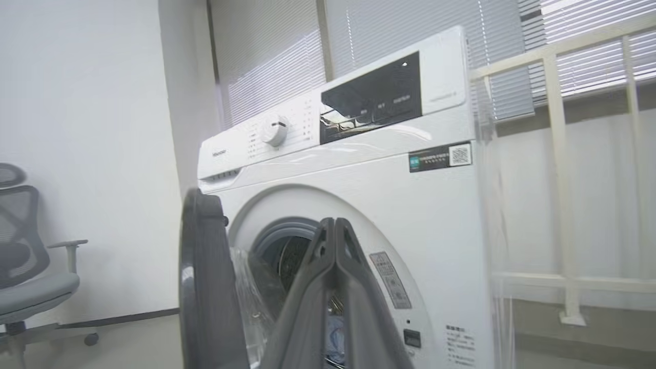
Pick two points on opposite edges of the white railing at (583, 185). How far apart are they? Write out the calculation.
Real span ~ 81.2 cm
Opposite edges: (562, 40), (599, 290)
Span in the image = sqrt((599 - 562)**2 + (290 - 40)**2) = 253 px
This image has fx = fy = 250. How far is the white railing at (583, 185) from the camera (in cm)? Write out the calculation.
Depth = focal length * real span / span in the image = 250 * 81.2 / 253 = 80.2 cm
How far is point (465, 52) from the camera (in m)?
0.255
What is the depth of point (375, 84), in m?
0.319
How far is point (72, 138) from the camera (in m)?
1.379
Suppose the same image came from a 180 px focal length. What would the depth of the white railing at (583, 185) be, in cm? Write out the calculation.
Depth = focal length * real span / span in the image = 180 * 81.2 / 253 = 57.8 cm
